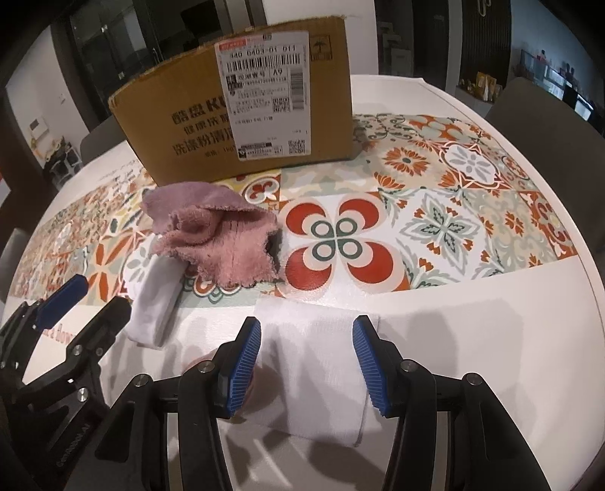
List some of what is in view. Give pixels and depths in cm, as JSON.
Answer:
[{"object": "flat white folded cloth", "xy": [321, 363], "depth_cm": 12.5}, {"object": "cardboard box", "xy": [242, 106], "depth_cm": 16.4}, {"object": "round white table", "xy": [492, 325], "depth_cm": 11.7}]

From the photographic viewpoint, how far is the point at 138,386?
0.059 metres

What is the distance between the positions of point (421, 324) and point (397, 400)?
77 mm

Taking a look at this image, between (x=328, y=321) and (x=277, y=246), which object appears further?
(x=277, y=246)

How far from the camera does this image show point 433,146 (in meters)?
0.231

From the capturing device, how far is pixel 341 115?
179 millimetres

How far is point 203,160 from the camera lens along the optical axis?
0.209 m

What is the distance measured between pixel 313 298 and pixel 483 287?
12.5 cm

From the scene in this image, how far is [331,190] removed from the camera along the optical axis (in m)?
0.202

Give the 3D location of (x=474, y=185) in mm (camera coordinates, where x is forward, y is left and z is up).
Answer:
(188, -176, 79)

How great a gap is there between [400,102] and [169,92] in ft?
1.205

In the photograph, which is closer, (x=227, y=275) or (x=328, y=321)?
(x=328, y=321)

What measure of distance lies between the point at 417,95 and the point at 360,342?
491 millimetres

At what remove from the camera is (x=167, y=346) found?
0.464ft

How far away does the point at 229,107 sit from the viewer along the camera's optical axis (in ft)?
0.536

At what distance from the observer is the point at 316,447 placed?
98 mm

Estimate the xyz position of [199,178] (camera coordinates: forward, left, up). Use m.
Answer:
(0.228, 0.118, 0.090)
